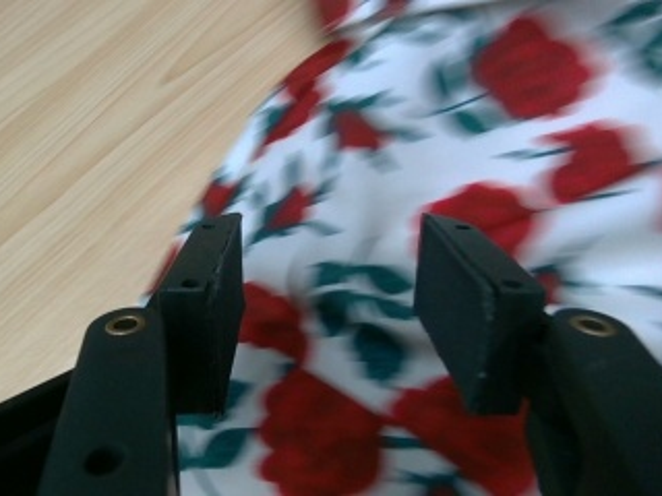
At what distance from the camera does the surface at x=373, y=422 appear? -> 11 cm.
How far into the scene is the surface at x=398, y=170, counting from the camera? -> 13 cm.
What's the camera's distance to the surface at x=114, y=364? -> 6 cm.
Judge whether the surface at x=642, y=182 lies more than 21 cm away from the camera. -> No.
